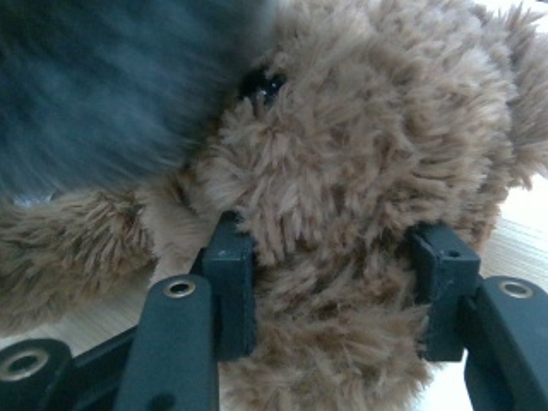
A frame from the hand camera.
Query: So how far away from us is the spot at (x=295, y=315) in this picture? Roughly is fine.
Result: Around 8cm.
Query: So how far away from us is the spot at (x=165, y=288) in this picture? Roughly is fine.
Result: Around 7cm.
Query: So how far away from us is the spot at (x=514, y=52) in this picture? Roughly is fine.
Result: Around 9cm.
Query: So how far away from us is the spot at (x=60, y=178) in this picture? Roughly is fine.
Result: Around 8cm.
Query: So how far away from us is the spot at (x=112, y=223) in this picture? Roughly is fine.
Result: Around 16cm.
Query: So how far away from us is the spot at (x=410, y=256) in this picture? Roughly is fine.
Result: Around 8cm.
